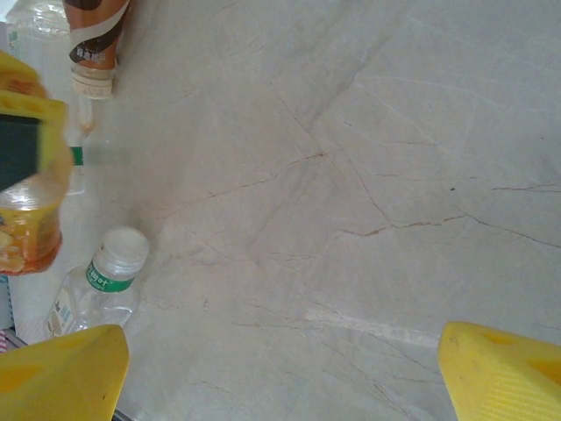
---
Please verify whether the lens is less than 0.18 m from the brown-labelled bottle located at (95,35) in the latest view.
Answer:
no
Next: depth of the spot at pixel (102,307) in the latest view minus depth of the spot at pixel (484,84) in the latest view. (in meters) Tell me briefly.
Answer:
Estimated 0.179 m.
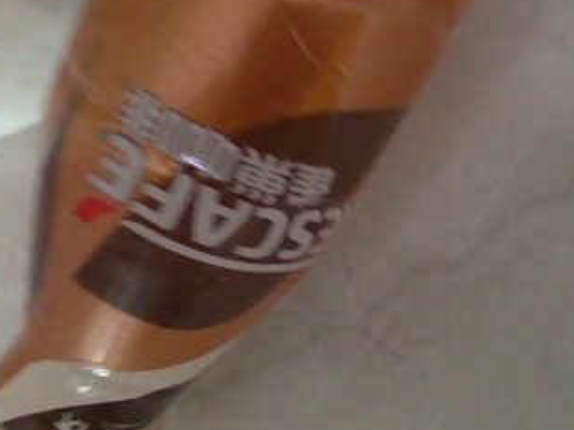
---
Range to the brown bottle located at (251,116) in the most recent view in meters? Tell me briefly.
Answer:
About 0.102 m from the camera.
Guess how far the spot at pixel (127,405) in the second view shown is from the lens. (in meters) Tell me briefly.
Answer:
Around 0.138 m.
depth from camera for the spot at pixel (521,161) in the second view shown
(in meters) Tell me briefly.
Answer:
Roughly 0.141 m.
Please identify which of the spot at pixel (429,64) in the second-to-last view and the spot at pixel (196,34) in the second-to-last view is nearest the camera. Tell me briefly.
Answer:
I'd say the spot at pixel (429,64) in the second-to-last view.
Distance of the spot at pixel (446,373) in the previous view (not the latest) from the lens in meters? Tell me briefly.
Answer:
It's 0.090 m away.
